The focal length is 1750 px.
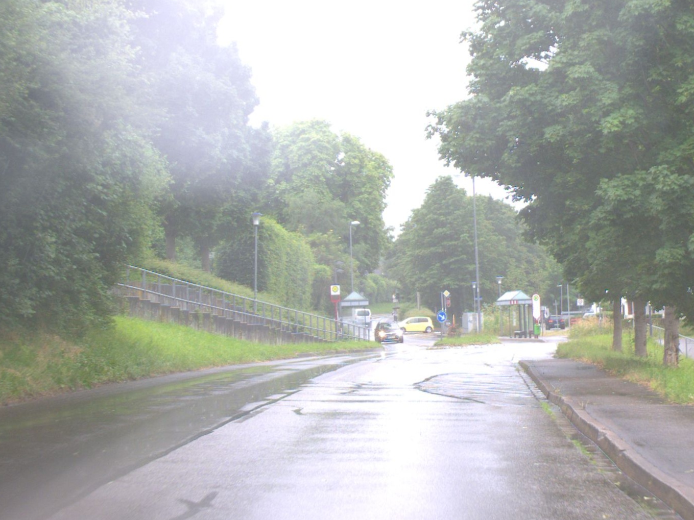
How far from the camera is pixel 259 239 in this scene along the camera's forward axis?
3127 inches

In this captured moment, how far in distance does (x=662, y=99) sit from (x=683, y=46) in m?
2.14

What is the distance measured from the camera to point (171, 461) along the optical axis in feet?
44.2

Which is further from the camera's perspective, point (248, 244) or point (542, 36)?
point (248, 244)

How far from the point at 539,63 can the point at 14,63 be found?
15311 millimetres

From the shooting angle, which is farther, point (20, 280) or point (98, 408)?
point (98, 408)

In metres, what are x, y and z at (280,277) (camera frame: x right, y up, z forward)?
(-3.01, -0.81, 79.56)

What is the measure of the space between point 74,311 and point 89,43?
7705mm

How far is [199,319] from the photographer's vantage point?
49.2 m

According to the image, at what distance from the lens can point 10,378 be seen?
22.7 meters

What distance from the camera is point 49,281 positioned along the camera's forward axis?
28.4 metres

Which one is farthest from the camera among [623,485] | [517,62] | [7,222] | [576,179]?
[517,62]

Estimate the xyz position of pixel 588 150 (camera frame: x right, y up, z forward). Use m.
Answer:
(4.16, 1.87, 30.15)

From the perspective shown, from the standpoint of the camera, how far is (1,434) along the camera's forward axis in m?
21.3

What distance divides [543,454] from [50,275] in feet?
50.2

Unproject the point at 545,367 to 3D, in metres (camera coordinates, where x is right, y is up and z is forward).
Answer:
(4.01, -2.15, 35.31)

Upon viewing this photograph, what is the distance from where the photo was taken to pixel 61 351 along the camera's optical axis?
28.9m

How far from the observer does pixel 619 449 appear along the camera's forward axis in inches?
583

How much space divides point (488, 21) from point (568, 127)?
4.63m

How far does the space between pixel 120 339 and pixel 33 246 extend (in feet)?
20.6

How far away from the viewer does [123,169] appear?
30.7m

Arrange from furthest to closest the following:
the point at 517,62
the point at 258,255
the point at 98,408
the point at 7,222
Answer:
the point at 258,255 → the point at 517,62 → the point at 98,408 → the point at 7,222
